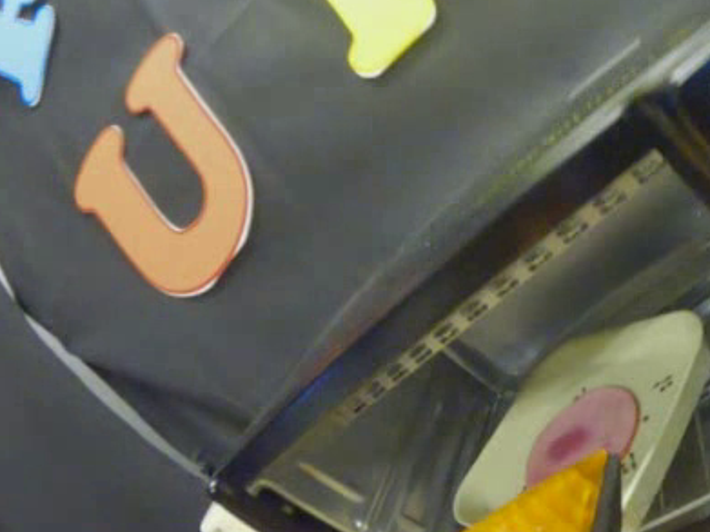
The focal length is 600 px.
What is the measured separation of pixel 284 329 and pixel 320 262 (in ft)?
0.43

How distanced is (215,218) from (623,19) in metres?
0.56

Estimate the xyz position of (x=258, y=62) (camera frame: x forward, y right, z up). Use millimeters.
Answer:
(660, -136, 255)

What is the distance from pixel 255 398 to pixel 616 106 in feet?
2.67

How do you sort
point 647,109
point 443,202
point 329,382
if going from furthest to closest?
point 443,202 > point 329,382 > point 647,109

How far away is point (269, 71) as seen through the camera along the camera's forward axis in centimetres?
65.7

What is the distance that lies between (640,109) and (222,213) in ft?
2.23

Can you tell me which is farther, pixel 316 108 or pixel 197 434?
pixel 197 434

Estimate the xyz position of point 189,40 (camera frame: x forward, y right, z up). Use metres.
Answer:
(0.695, -0.248, 0.300)

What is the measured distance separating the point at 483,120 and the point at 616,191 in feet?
1.45

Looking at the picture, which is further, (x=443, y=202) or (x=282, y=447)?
(x=443, y=202)

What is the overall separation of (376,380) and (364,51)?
1.504 ft

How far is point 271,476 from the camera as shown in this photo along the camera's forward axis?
1.162ft

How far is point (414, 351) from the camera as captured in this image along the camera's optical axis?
0.23 meters

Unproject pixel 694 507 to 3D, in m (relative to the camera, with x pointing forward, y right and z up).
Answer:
(0.215, 0.139, -0.130)

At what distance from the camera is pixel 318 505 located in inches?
15.01

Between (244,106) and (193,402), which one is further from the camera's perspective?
(193,402)

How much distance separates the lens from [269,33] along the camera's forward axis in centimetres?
64.1

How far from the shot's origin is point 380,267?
0.68m

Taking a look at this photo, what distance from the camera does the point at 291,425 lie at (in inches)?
11.86

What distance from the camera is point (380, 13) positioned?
1.882 ft

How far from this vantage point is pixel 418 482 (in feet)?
1.45

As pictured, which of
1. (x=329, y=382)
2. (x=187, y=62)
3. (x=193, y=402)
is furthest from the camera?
(x=193, y=402)
